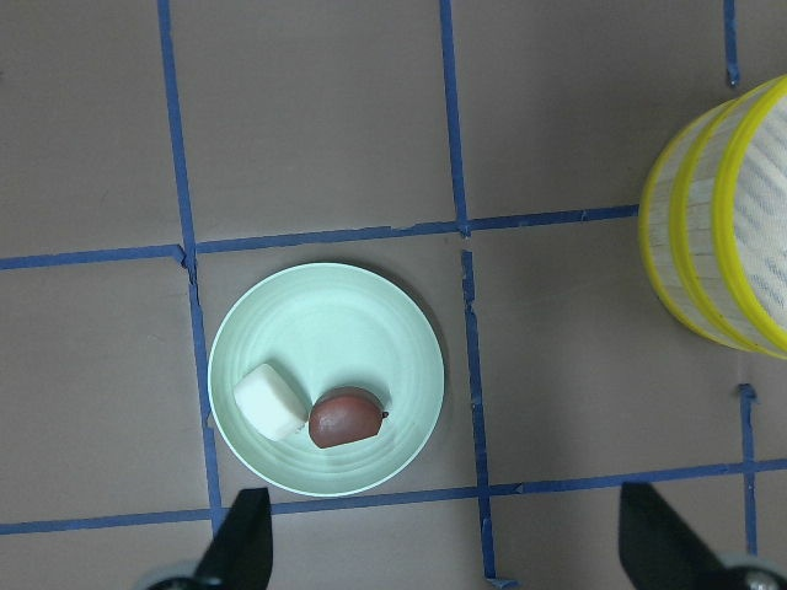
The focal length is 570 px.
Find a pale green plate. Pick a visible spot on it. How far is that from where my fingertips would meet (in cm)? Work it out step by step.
Where the fingertips would meet: at (441, 501), depth ≈ 16.0 cm
Pale green plate: at (332, 325), depth ≈ 50.4 cm
Forward = object depth - fingertip depth = 50.4 - 16.0 = 34.4 cm
Right of the fingertips ≈ -6.9 cm
Down from the fingertips ≈ -3.3 cm
Straight-line distance = sqrt(forward^2 + right^2 + down^2) = sqrt(34.4^2 + (-6.9)^2 + (-3.3)^2) = 35.2 cm
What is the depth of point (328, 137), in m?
0.50
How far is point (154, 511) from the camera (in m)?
0.52
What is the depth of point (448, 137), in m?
0.50
